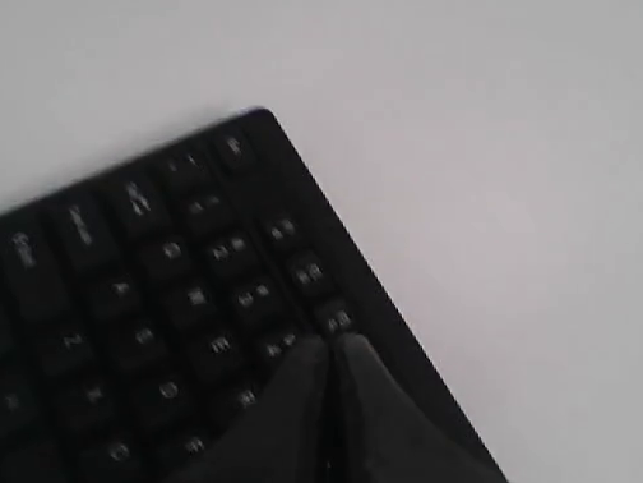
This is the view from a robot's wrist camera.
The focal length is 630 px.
the keyboard @ (106, 339) depth value = 19.4cm
pixel (258, 114) distance from viewpoint = 23.3cm
est. distance the keyboard @ (106, 339) to pixel (197, 38) = 13.6cm
3D dist pixel (254, 60) to pixel (213, 368) = 13.6cm
